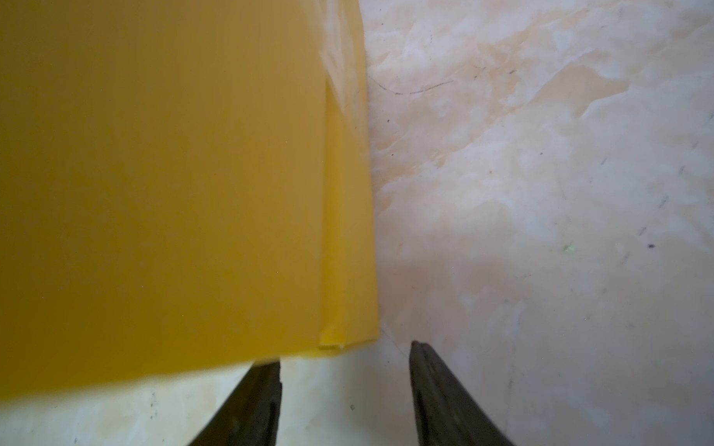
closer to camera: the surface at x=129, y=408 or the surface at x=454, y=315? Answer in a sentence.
The nearer to the camera, of the surface at x=129, y=408 and the surface at x=454, y=315, is the surface at x=454, y=315.
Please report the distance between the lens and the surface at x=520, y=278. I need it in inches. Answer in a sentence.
The estimated depth of the surface at x=520, y=278 from the camera is 4.9 inches.
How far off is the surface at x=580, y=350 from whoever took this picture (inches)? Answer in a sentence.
Relative to the camera, the surface at x=580, y=350 sits at a depth of 4.4 inches.
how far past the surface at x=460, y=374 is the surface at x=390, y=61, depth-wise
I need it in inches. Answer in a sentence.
In this image, the surface at x=390, y=61 is behind the surface at x=460, y=374 by roughly 2.8 inches.
